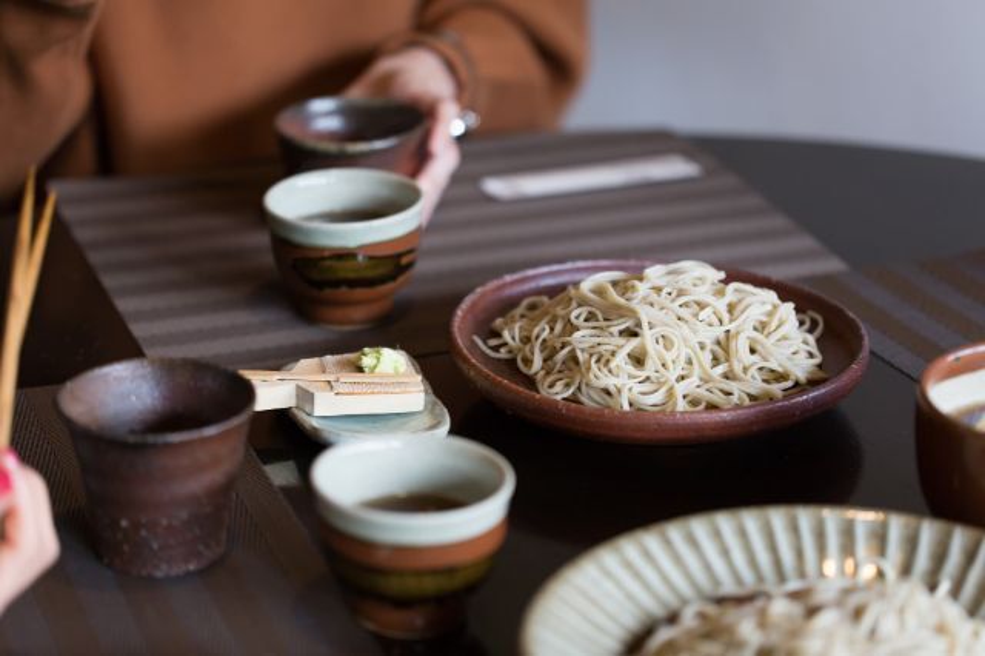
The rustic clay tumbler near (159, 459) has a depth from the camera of 101 cm.
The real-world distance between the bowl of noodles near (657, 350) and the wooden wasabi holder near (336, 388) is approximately 17 cm.
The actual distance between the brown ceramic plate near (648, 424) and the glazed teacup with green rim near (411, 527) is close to 18 cm.
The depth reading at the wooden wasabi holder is 114 cm.
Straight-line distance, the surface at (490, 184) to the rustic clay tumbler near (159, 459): 61 cm.
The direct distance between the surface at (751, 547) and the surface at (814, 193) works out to 61 cm.
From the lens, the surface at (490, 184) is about 158 cm away.
